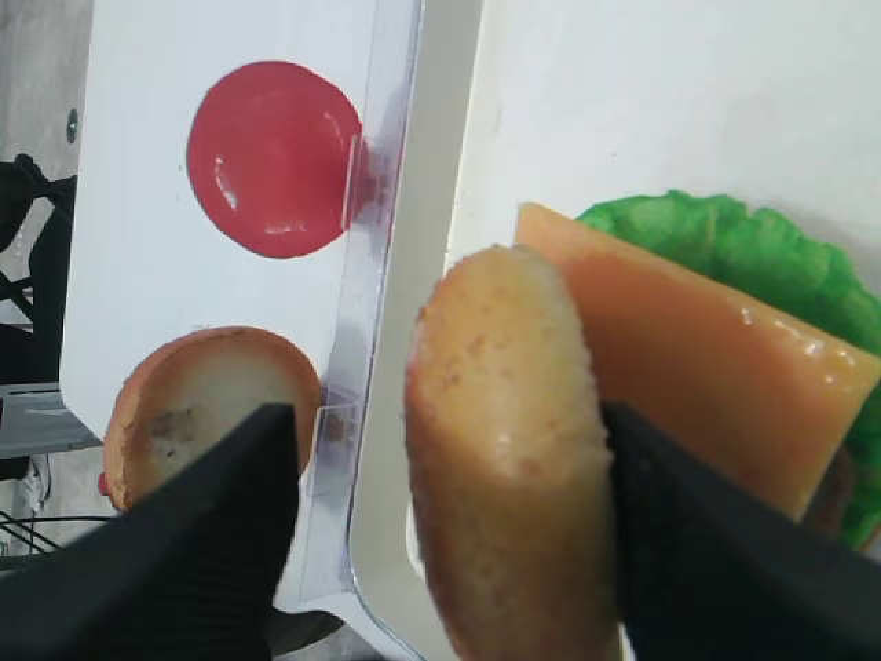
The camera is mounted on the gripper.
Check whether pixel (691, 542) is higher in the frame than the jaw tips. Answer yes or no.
No
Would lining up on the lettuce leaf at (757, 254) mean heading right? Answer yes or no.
Yes
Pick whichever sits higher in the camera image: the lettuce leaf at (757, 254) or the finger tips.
The lettuce leaf at (757, 254)
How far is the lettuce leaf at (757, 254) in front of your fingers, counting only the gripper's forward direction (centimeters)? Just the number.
5.9
